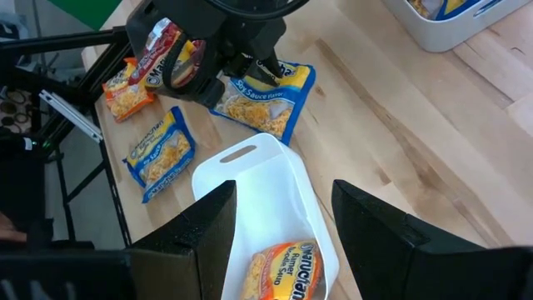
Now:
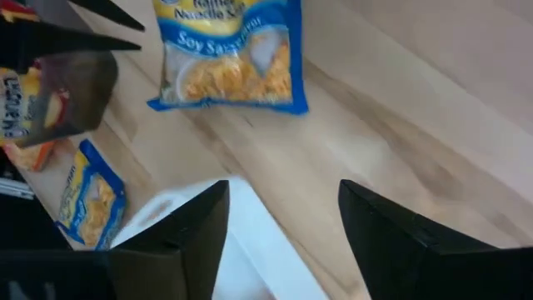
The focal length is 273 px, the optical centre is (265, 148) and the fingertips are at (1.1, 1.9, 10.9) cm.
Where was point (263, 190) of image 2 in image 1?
[310, 167]
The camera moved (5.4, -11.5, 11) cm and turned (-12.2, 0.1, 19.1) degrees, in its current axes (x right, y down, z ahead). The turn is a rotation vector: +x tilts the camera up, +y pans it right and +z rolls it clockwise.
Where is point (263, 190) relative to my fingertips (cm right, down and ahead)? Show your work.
Match in image 1: (310, 167)
Lens distortion: small
With the camera's turn undone = (310, 167) rotated by (12.2, -0.1, -19.1) degrees = (304, 94)
Parallax in y = 94 - 190 = -96 px
Pixels from centre = 94 - 148 = -54 px
Depth = (focal length * move down - pixels from centre * move ahead) / parallax = (273 * (-11.5) - (-54) * 11) / (-96) = (-3139.5 - (-594)) / (-96) = -2545.5 / (-96) = 26.5 cm
Right of the camera = (x - centre x) * depth / focal length = (263 - 265) * 26.5 / 273 = -0.2 cm
Down from the camera = (y - centre y) * depth / focal length = (190 - 148) * 26.5 / 273 = 4.1 cm
From the fingertips = (right, down, depth) - fingertips = (-0.2, 4.1, 26.5) - (1.1, 1.9, 10.9) = (-1.3, 2.2, 15.6) cm
Between the fingers? no
